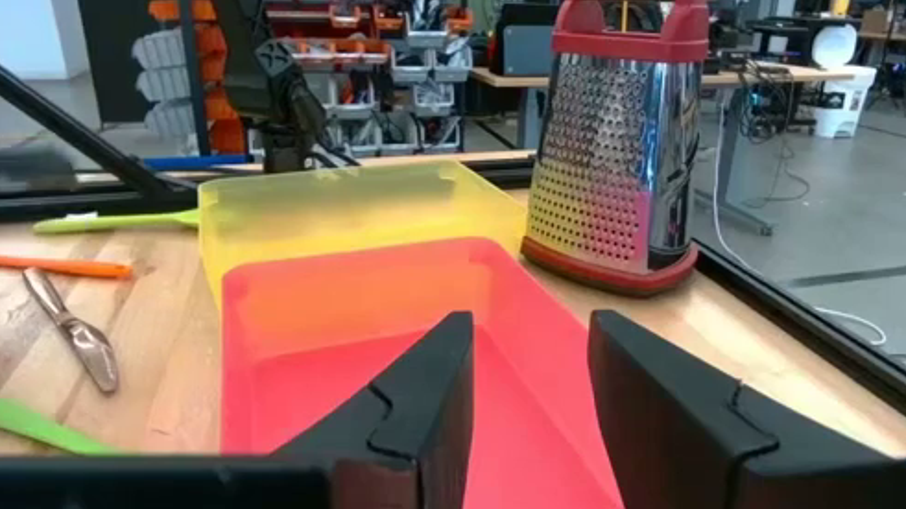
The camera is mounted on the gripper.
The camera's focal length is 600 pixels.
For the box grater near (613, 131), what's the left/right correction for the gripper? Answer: From here, 10.2 cm right.
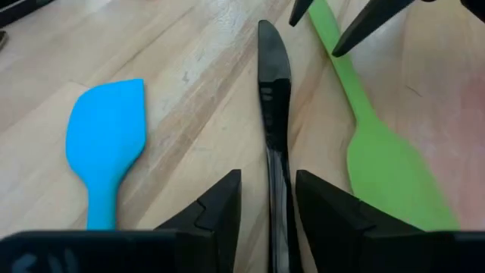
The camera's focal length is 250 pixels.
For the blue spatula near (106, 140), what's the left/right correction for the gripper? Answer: From here, 7.4 cm left.
